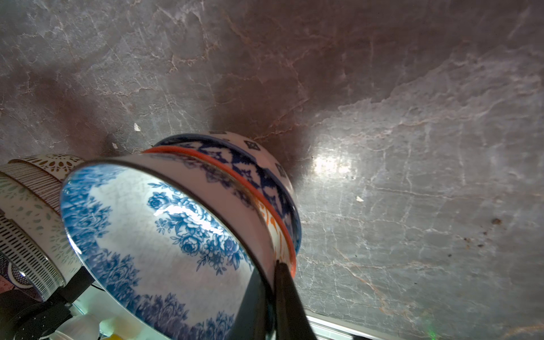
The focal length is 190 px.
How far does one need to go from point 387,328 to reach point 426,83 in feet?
0.854

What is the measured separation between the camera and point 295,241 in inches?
4.34

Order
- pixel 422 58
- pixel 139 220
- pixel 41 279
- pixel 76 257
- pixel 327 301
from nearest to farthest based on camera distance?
1. pixel 422 58
2. pixel 139 220
3. pixel 41 279
4. pixel 76 257
5. pixel 327 301

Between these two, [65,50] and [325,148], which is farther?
[65,50]

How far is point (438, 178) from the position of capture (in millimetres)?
133

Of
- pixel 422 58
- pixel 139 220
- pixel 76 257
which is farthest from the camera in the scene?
pixel 76 257

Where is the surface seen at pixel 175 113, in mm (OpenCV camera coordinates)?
(-83, -44, 170)

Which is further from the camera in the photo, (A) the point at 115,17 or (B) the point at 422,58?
(A) the point at 115,17

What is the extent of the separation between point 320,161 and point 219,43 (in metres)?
0.108

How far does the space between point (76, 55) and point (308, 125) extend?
21.5 centimetres

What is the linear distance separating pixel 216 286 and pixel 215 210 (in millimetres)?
99

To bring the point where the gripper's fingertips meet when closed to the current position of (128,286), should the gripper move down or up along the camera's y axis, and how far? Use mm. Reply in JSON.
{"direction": "down", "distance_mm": 22}

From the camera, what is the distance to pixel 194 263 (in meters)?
0.143

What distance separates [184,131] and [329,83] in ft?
0.428

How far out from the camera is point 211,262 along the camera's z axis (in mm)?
143

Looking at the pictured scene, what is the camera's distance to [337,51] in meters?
0.116

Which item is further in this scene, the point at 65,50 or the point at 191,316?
the point at 65,50

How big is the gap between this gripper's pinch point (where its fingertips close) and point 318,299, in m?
0.191

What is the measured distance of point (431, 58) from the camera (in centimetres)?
10.5

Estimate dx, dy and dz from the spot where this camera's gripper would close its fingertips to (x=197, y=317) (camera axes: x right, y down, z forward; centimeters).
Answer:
(-4.8, 4.3, 3.2)

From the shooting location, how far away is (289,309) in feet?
0.216

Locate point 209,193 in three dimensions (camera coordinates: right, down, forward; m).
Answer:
(-0.021, 0.009, 0.070)

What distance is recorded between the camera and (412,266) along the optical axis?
17.5 centimetres

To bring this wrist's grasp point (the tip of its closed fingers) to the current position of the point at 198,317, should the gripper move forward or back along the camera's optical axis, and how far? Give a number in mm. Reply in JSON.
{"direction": "forward", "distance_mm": 32}

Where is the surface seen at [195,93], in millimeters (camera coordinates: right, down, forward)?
(-59, -55, 155)

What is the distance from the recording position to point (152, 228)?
0.133m

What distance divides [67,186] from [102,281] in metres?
0.064
